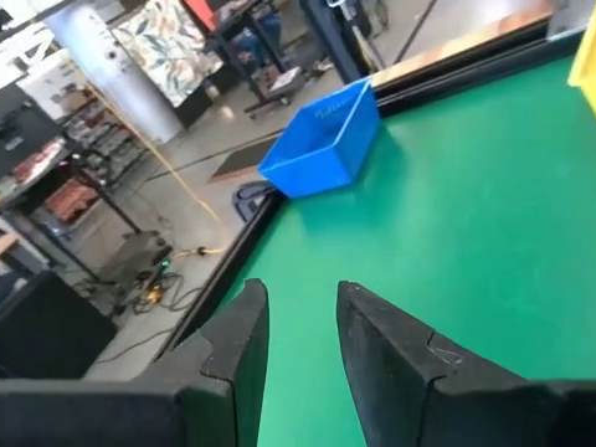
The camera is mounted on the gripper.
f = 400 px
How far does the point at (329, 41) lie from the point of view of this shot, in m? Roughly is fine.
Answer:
Around 1.46 m.
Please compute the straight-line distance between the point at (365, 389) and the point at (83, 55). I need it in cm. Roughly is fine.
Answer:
Around 581 cm.
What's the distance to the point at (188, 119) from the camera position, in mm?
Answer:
Around 5536 mm.
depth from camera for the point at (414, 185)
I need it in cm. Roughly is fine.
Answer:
Around 38 cm.
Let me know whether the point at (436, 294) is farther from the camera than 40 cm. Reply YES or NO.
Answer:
NO.
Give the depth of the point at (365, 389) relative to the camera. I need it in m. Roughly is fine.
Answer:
Around 0.08 m.
